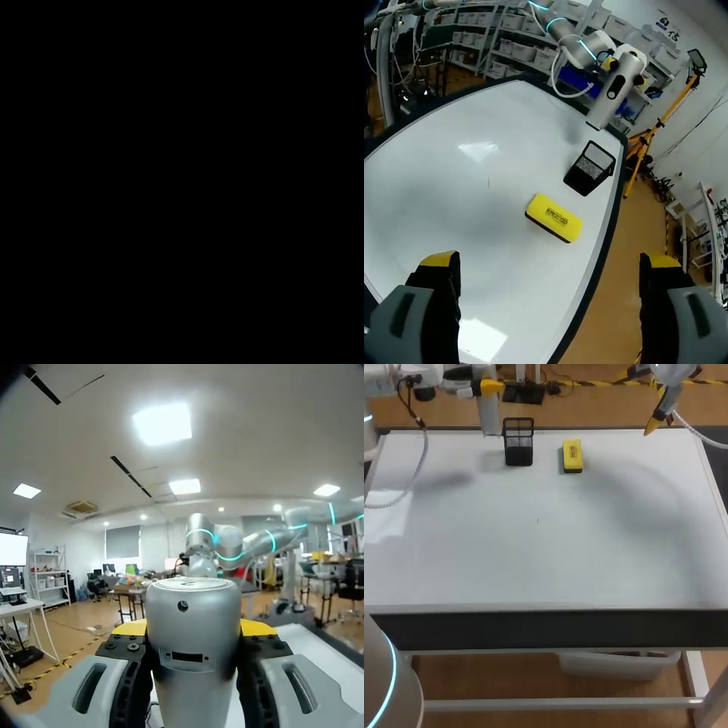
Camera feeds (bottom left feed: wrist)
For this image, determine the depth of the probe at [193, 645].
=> about 2.6 in
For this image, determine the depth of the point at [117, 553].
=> about 202.5 in
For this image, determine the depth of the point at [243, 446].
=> about 75.3 in
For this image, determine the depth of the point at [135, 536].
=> about 204.9 in
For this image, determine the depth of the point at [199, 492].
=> about 142.7 in
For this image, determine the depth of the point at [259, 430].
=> about 59.0 in
